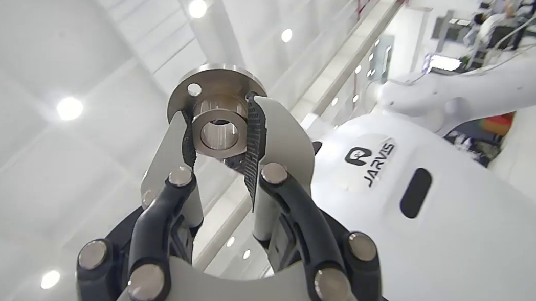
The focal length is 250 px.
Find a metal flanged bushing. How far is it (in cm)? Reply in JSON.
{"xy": [210, 93], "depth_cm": 13.6}
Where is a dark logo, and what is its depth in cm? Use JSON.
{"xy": [356, 157], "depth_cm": 32.8}
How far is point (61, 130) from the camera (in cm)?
322.5
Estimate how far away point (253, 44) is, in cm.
471.0
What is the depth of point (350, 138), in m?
0.370
